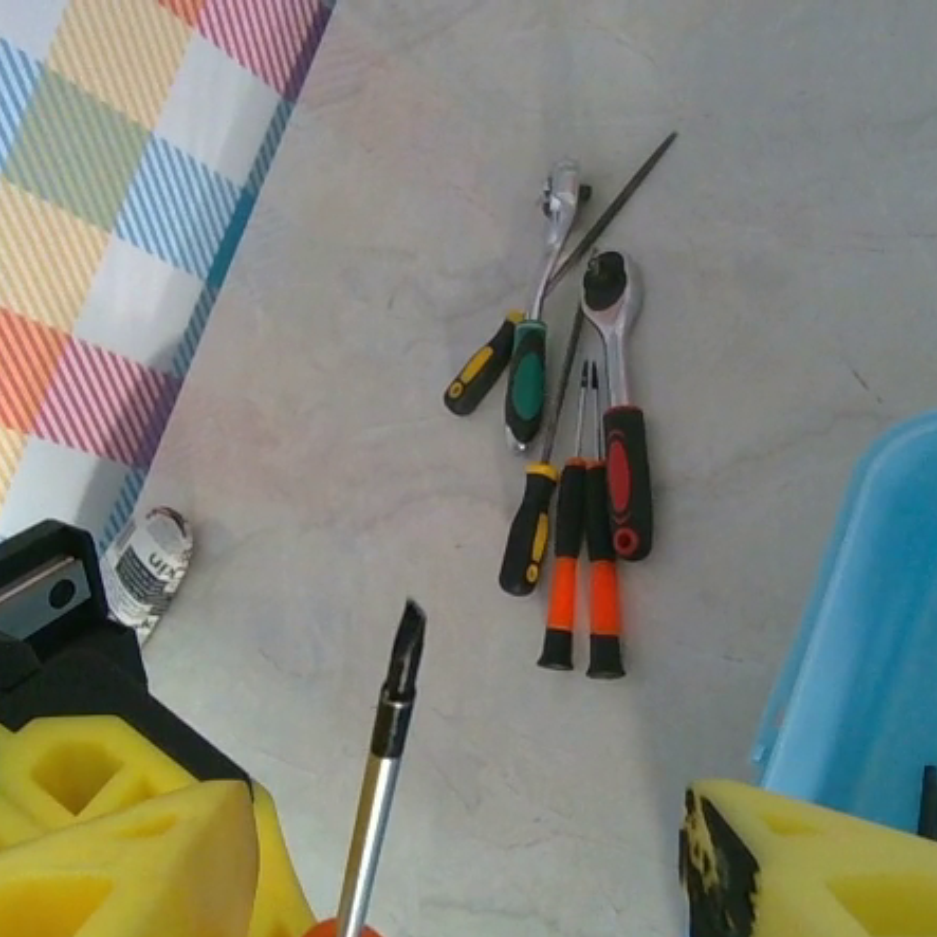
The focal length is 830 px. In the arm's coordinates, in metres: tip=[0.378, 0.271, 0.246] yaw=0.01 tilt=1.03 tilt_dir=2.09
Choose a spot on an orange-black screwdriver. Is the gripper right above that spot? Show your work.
Orange-black screwdriver: at (570, 527)
Going straight down, the gripper lands at: (931, 834)
Gap right in the picture ≈ -0.116 m
Gap up in the picture ≈ 0.127 m
Picture right, in the arm's axes = (cos(yaw), sin(yaw)) = (cos(0.01), sin(0.01)) = (1.000, 0.010)
Picture up, in the arm's axes = (-sin(yaw), cos(yaw)) = (-0.010, 1.000)
Move = gap right × picture right + gap up × picture up = -0.116 × (1.000, 0.010) + 0.127 × (-0.010, 1.000) = (-0.117, 0.126) m
Goal = tip + move = (0.378, 0.271) + (-0.117, 0.126) = (0.261, 0.397) m
Distance to move = √((-0.117)² + 0.126²) = 0.172 m
Lined up (within 0.02 m)? 0.172 ≥ 0.02, so no
